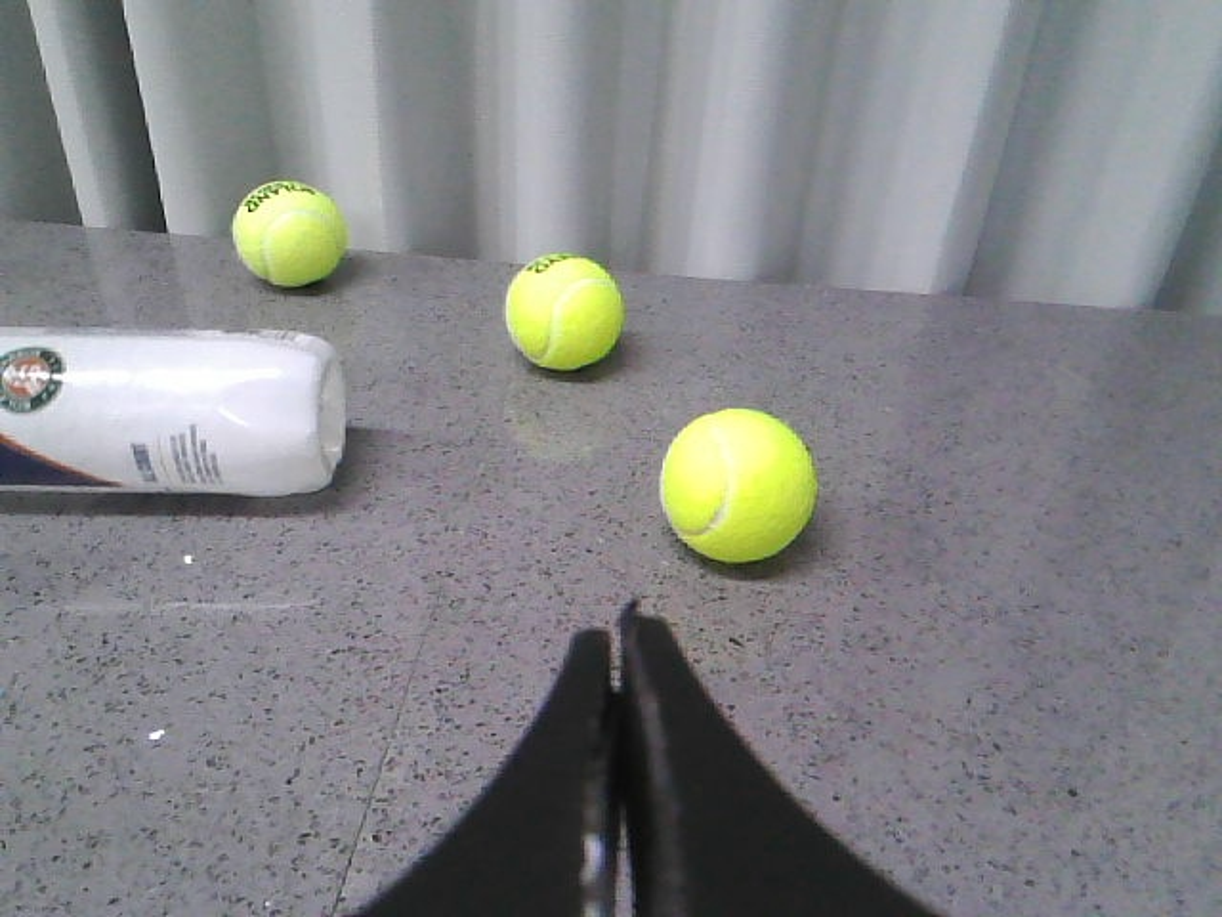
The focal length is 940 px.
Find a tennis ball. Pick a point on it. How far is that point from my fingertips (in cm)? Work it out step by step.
Where the fingertips would meet: at (629, 694), depth ≈ 11.7 cm
Tennis ball: at (739, 478), depth ≈ 37.8 cm
Ahead = object depth − fingertip depth = 37.8 − 11.7 = 26.1 cm
Right of the fingertips ≈ 5.1 cm
Down from the fingertips ≈ -1.5 cm
Straight-line distance = √(ahead² + right² + down²) = √(26.1² + 5.1² + (-1.5)²) = 26.6 cm
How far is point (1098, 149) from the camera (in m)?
0.634
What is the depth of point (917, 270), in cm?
67.2
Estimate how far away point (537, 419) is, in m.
0.504
